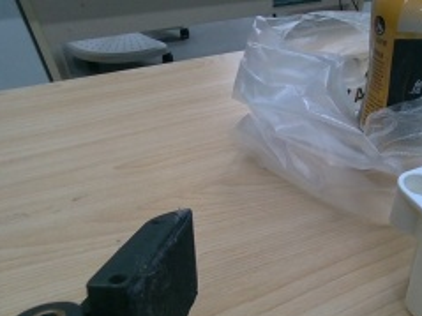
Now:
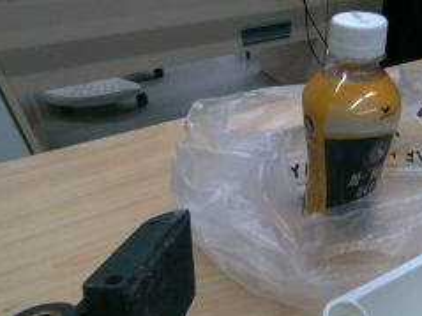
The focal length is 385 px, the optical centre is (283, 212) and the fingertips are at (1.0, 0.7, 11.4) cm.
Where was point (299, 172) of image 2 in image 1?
[351, 95]
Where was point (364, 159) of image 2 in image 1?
out of view
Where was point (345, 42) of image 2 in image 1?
out of view
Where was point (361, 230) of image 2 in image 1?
out of view
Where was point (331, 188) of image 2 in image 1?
[393, 92]
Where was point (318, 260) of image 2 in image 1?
[389, 143]
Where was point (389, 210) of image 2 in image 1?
out of view
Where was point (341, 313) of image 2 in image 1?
[415, 182]
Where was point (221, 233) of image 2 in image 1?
[291, 120]
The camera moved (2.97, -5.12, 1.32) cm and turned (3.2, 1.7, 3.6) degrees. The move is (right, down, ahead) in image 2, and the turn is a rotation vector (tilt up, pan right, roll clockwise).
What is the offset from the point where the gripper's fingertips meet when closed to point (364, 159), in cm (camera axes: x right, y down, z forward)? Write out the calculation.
Match in image 1: out of view, so can't triangulate
Depth ≈ 22.6 cm
Right of the camera = (x − centre x) × depth / focal length = (364 − 283) × 22.6 / 385 = 4.8 cm
Down from the camera = (y − centre y) × depth / focal length = (159 − 212) × 22.6 / 385 = -3.1 cm
Offset = (right, down, depth) − fingertips = (4.8, -3.1, 22.6) − (1.0, 0.7, 11.4) = (3.8, -3.8, 11.2) cm
Is that point where the fingertips would close? no
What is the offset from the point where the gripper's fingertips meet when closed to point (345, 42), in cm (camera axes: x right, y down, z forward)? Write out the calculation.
Match in image 1: out of view, so can't triangulate
Depth ≈ 19.6 cm
Right of the camera = (x − centre x) × depth / focal length = (345 − 283) × 19.6 / 385 = 3.2 cm
Down from the camera = (y − centre y) × depth / focal length = (42 − 212) × 19.6 / 385 = -8.7 cm
Offset = (right, down, depth) − fingertips = (3.2, -8.7, 19.6) − (1.0, 0.7, 11.4) = (2.2, -9.4, 8.2) cm
Is that point where the fingertips would close? no
